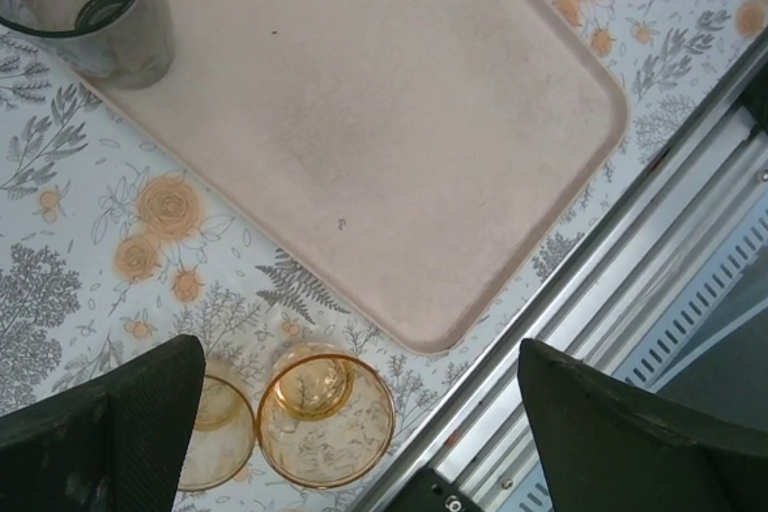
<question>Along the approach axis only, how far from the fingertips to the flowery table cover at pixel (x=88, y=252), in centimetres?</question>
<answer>About 15.9 cm, forward only.</answer>
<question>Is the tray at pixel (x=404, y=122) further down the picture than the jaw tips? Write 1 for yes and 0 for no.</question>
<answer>0.</answer>
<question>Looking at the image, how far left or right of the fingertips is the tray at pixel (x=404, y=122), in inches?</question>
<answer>Looks like 1.3 in to the right.</answer>
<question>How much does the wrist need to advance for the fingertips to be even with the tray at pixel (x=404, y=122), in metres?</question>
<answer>Roughly 0.255 m ahead of the tips.</answer>
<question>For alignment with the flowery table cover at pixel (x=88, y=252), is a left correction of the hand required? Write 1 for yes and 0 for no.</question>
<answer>1</answer>
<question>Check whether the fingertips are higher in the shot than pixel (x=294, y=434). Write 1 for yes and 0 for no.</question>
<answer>1.</answer>
